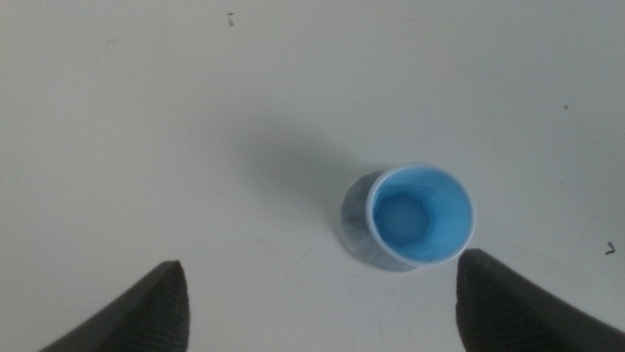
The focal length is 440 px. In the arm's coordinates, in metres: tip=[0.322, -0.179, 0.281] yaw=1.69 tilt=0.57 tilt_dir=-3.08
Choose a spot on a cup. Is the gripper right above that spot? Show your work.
Cup: pixel (406, 209)
Where the gripper would land: (310, 277)
Gap right in the picture ≈ 0.081 m
Gap up in the picture ≈ 0.053 m
Picture right, in the arm's axes = (cos(yaw), sin(yaw)) = (cos(1.69), sin(1.69)) = (-0.119, 0.993)
Picture up, in the arm's axes = (-sin(yaw), cos(yaw)) = (-0.993, -0.119)
Move = gap right × picture right + gap up × picture up = 0.081 × (-0.119, 0.993) + 0.053 × (-0.993, -0.119) = (-0.062, 0.074) m
Goal = tip + move = (0.322, -0.179) + (-0.062, 0.074) = (0.260, -0.105) m
Distance to move = √((-0.062)² + 0.074²) = 0.097 m
Lined up (within 0.02 m)? 0.097 ≥ 0.02, so no
